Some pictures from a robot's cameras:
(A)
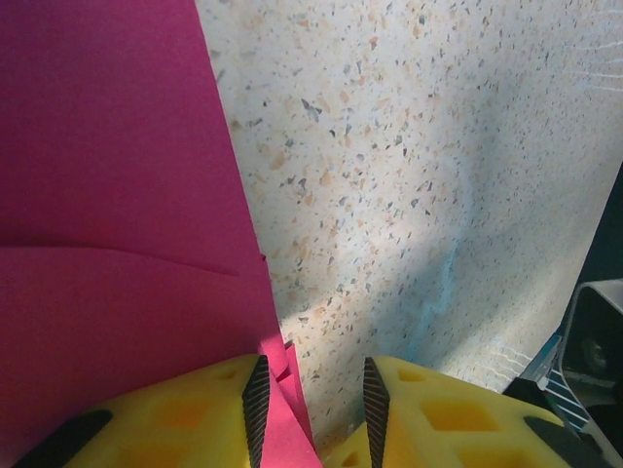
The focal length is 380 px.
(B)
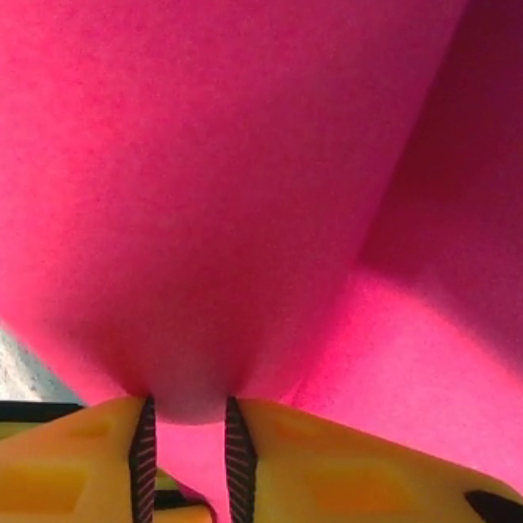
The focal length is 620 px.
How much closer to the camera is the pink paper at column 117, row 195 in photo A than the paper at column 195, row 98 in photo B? 2.4 cm
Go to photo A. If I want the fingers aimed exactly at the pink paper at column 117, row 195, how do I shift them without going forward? Left by 3.3 cm, up by 5.0 cm
